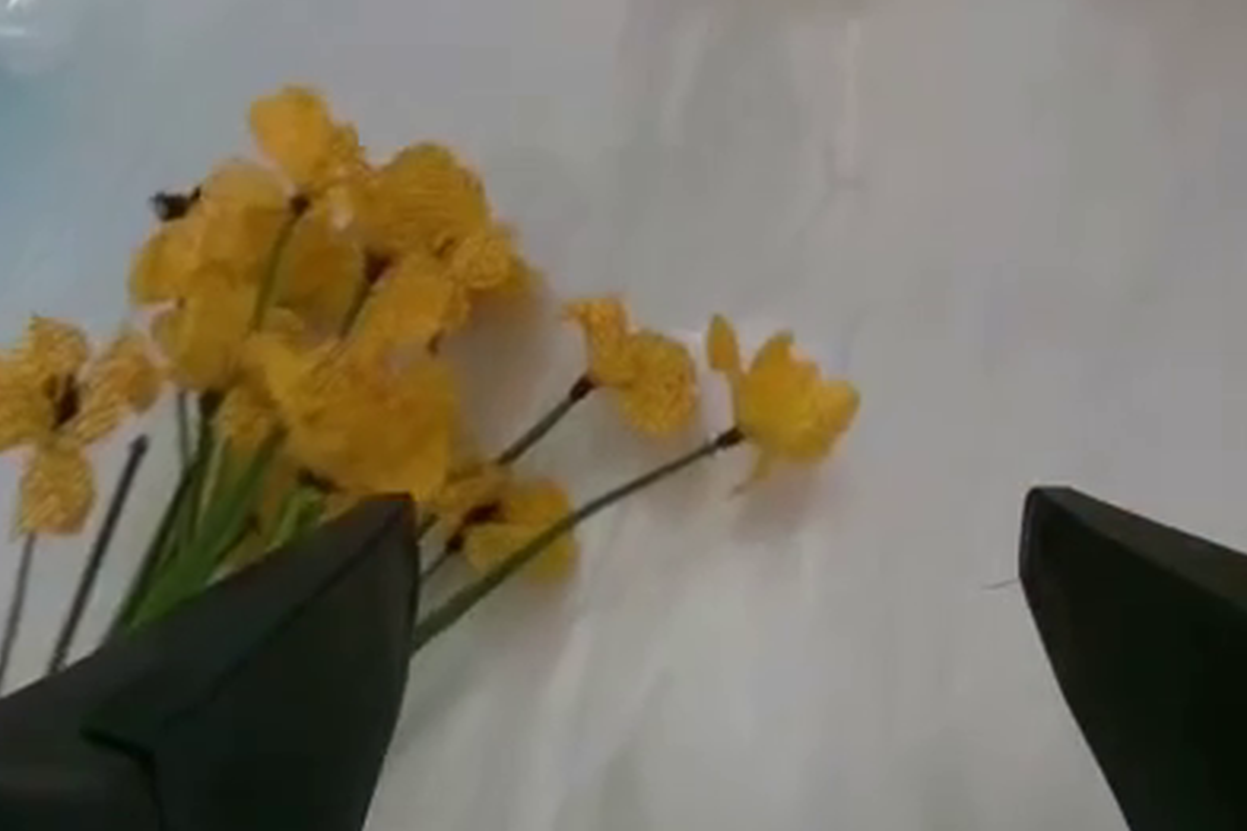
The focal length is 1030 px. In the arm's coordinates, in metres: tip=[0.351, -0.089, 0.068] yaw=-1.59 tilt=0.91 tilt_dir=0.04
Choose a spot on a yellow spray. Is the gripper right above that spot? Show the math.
Yellow spray: at (344, 347)
Spot straight below the gripper: (718, 721)
Offset right in the picture ~ -0.055 m
Offset up in the picture ~ 0.044 m
Picture right, in the arm's axes = (cos(yaw), sin(yaw)) = (cos(-1.59), sin(-1.59)) = (-0.019, -1.000)
Picture up, in the arm's axes = (-sin(yaw), cos(yaw)) = (1.000, -0.019)
Move = offset right * picture right + offset up * picture up = -0.055 * (-0.019, -1.000) + 0.044 * (1.000, -0.019) = (0.045, 0.054) m
New position = tip + move = (0.351, -0.089) + (0.045, 0.054) = (0.396, -0.035) m
Length of the move = sqrt(0.045**2 + 0.054**2) = 0.070 m
Lined up (within 0.02 m)? 0.070 >= 0.02, so no
